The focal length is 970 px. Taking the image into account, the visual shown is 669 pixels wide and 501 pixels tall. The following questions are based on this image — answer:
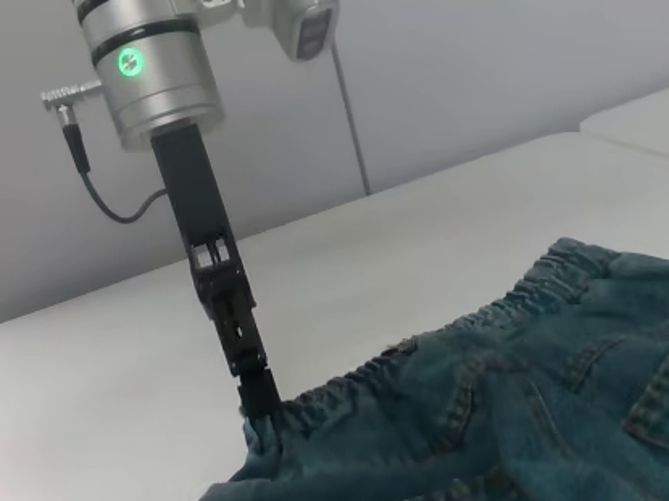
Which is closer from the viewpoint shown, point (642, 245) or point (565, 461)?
point (565, 461)

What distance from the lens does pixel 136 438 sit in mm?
567

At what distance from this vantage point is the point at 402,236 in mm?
771

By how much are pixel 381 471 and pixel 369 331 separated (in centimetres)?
17.2

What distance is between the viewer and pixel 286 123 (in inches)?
32.92

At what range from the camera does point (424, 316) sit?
62.3 cm

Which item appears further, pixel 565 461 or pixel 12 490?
pixel 12 490

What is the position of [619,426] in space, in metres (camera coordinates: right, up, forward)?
(0.132, -0.081, 0.454)

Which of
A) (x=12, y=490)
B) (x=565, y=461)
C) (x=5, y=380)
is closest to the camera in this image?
(x=565, y=461)

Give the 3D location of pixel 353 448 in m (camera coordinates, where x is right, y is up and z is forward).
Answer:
(0.010, -0.099, 0.482)

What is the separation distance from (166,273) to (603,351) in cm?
43.0

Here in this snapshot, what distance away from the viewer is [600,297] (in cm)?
56.2

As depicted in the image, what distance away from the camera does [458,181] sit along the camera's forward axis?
2.816ft

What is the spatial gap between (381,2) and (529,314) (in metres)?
0.363

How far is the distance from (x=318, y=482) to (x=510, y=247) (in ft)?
0.954

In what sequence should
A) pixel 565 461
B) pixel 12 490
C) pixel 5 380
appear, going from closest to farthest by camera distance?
pixel 565 461
pixel 12 490
pixel 5 380

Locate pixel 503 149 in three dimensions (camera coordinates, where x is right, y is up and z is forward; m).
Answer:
(0.155, 0.093, 0.909)

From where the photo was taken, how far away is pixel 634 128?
2.843 ft

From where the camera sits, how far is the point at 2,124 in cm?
76.7

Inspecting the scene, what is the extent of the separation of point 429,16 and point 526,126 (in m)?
0.143

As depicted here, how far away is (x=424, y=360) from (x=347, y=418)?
53mm

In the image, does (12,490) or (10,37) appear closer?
(12,490)

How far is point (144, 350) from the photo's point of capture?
2.246 feet
